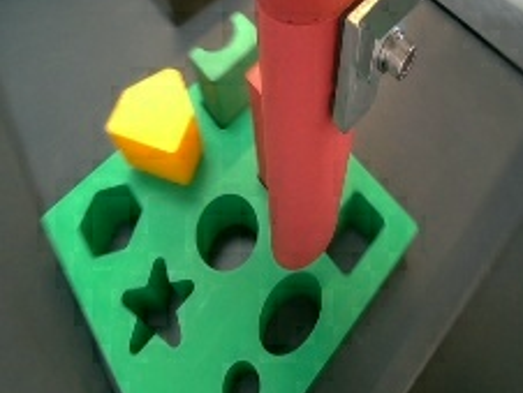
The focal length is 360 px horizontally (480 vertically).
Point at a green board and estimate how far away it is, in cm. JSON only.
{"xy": [227, 364], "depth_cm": 26.2}
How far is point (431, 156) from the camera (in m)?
0.392
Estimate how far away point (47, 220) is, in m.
0.310
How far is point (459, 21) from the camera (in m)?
0.478
